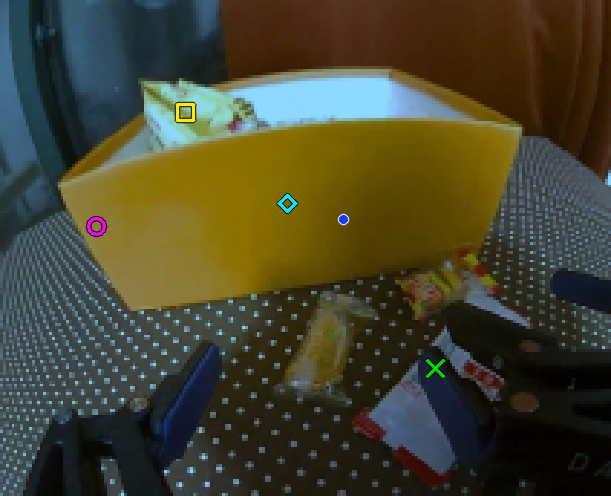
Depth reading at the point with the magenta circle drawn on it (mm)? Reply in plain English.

Depth: 143 mm.

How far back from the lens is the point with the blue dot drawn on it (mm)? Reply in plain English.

165 mm from the camera.

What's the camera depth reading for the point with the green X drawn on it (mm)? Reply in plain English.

Maybe 83 mm.

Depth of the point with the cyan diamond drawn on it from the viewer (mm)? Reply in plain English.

It's about 152 mm away.

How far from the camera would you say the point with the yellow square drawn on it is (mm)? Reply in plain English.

The point with the yellow square drawn on it sits about 212 mm away.

